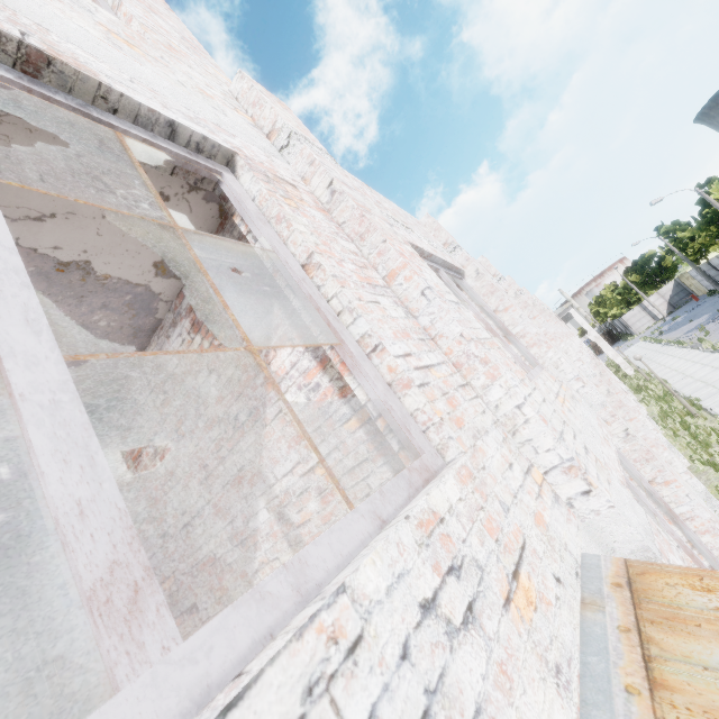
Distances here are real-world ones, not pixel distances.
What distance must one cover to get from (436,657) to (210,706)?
1.61 feet

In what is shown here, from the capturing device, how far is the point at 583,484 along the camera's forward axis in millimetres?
1987

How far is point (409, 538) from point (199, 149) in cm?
230

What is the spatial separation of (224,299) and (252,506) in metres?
1.74

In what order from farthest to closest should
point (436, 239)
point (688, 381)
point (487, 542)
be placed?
point (688, 381) → point (436, 239) → point (487, 542)

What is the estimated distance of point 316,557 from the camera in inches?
35.7

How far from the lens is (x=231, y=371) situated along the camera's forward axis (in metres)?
3.01

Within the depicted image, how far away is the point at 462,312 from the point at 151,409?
3.21m

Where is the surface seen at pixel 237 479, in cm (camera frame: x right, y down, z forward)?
(-104, 102, 306)

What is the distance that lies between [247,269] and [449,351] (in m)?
1.68

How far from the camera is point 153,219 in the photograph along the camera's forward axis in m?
2.60

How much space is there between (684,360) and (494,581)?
1270 inches

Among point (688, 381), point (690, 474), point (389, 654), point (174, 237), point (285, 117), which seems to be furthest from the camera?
point (688, 381)

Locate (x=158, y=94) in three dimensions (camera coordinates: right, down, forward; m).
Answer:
(-1.11, -1.46, 1.98)

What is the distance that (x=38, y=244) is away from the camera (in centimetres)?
229

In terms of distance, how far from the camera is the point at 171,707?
0.57 meters

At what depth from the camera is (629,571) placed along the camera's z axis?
1.55m

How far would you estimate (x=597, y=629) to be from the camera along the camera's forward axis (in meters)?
1.27

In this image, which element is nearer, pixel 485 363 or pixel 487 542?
pixel 487 542

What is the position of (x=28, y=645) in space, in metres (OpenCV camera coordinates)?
(-4.27, 3.69, 4.64)

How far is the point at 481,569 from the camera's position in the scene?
1.13m

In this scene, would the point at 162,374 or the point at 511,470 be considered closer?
the point at 511,470

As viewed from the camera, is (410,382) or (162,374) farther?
(162,374)
